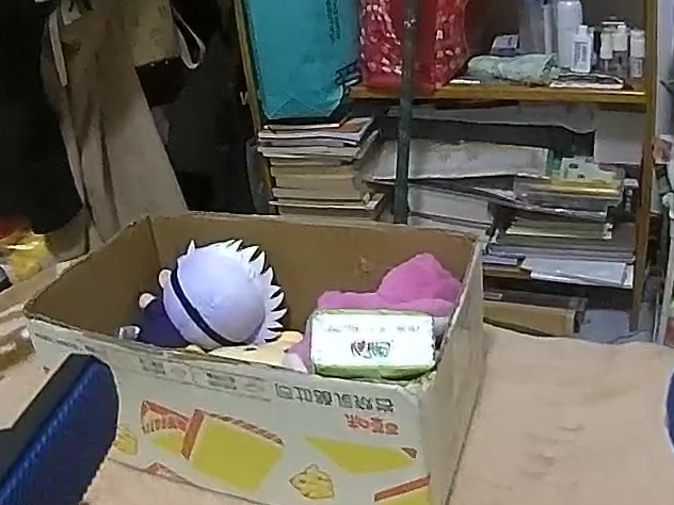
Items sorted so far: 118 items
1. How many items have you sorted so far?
I've sorted 118 items so far.
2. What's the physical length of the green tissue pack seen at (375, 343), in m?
0.057
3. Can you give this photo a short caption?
Plush toys in a cardboard box
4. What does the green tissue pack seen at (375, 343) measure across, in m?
0.030
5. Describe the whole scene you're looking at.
An open cardboard box sits on a surface covered in beige cloth, holding a white-haired plush doll, something soft and pink, and a green and white pack. Behind it, shelves are filled with stacked books and papers, bags and small bottles. Some clothes or fabric hang on the left.
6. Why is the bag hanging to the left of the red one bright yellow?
It isn't yellow; the bag to the left of the red one is teal.
